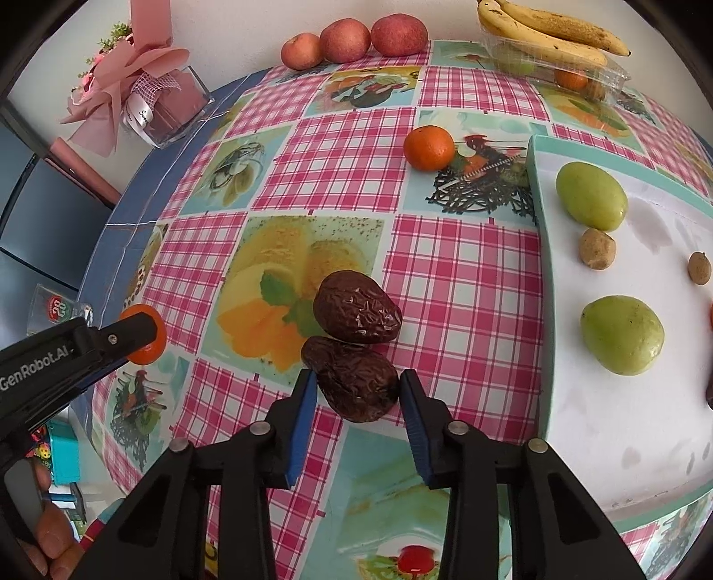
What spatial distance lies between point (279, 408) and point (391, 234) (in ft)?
0.400

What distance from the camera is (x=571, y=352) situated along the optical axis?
110 millimetres

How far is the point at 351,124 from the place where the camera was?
0.212 meters

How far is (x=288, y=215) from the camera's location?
0.637 ft

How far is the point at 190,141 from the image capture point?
331 mm

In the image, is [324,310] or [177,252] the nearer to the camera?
[324,310]

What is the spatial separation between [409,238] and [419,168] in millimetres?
53

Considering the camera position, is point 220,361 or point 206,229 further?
point 206,229

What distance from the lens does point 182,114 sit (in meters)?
0.329

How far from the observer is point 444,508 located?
0.348 ft

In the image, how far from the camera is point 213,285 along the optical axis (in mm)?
196

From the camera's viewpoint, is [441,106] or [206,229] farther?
[206,229]

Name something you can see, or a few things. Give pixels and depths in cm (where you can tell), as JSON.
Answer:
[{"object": "pink gift arrangement", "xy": [142, 89]}, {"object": "white tray", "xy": [571, 278], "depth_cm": 12.1}, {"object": "loose mandarin", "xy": [428, 147], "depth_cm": 15.0}]

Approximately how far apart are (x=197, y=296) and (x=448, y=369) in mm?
193

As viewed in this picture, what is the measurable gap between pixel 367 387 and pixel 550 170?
0.191 meters

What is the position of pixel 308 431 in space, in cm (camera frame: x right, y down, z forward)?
(-1.7, 4.4, 8.9)

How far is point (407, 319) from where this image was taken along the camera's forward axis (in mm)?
146

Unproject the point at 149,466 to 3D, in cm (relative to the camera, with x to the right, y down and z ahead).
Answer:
(-17.3, 13.4, 15.0)
